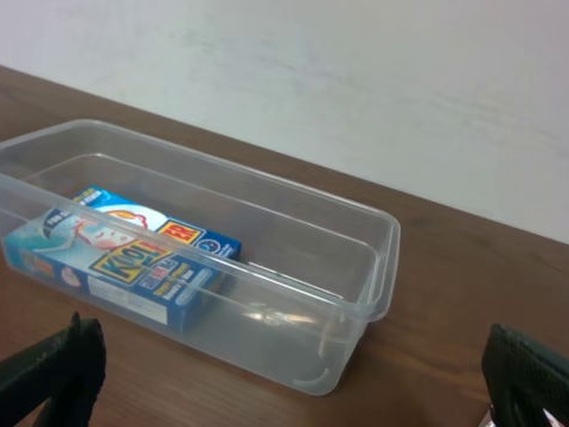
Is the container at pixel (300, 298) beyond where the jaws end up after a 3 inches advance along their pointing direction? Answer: yep
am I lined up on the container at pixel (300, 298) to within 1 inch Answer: nope
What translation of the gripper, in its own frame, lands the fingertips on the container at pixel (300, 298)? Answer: right: 0.1 inches, then down: 2.7 inches, then forward: 4.5 inches
